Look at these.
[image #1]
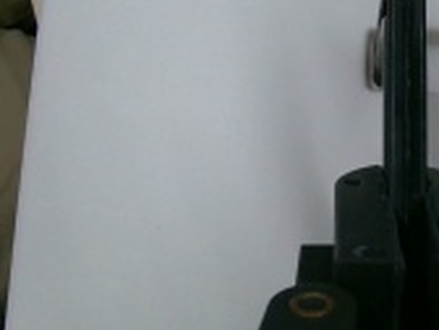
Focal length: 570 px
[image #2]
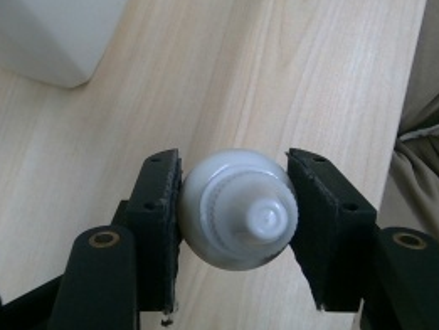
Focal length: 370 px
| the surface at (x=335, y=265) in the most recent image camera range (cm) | 7.8 |
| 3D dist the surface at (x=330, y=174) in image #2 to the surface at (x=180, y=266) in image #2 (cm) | 11.9 |
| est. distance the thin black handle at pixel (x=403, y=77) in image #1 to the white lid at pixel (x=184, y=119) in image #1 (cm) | 5.4 |
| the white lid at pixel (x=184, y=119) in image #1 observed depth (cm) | 13.0 |
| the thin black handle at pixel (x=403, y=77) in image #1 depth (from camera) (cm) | 9.1 |
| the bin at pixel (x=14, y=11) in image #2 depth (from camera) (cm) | 10.6 |
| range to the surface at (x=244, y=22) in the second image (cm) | 20.1 |
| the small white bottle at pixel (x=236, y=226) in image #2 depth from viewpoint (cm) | 8.1 |
